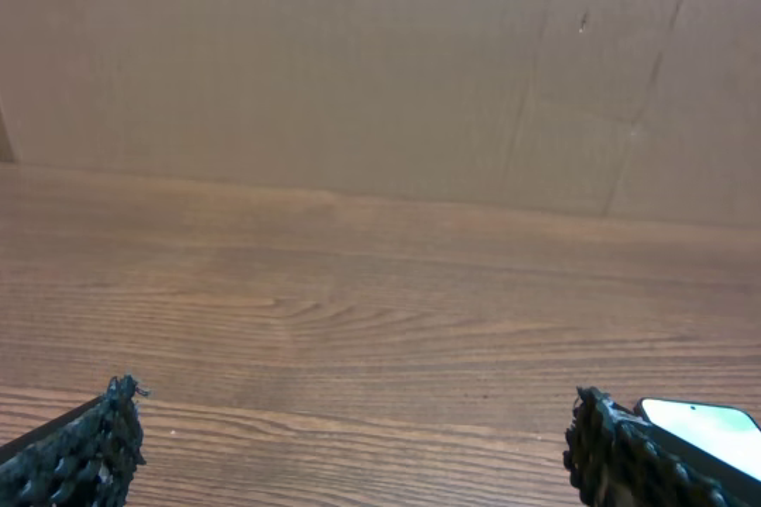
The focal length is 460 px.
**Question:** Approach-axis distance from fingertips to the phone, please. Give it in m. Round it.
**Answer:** The phone: 0.15 m.

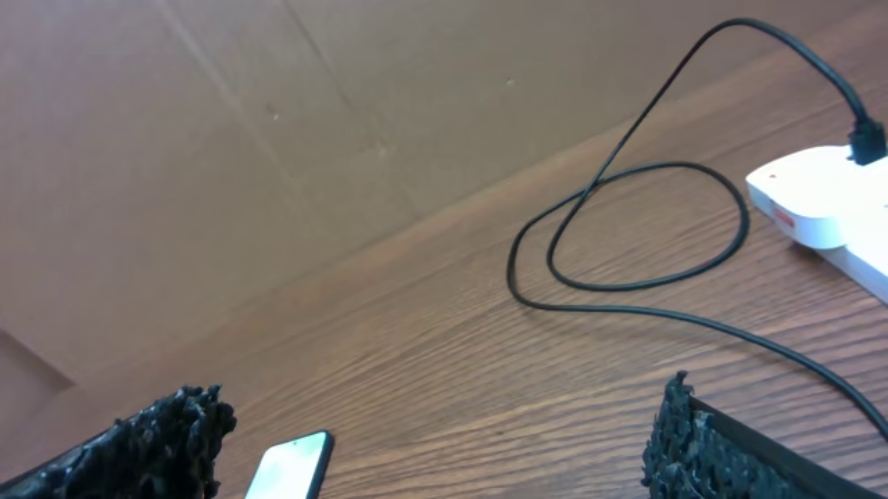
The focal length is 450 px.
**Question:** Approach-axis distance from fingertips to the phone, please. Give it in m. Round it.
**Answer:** The phone: 0.17 m.

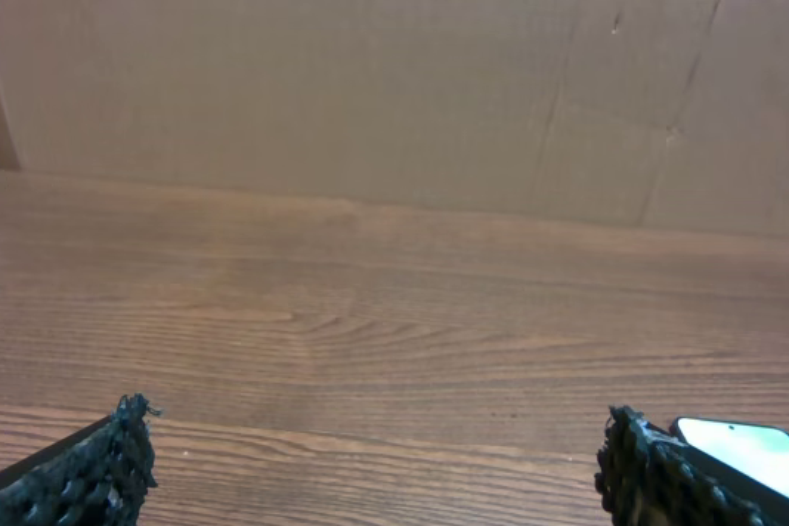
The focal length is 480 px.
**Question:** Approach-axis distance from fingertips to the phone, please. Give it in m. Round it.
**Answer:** The phone: 0.15 m.

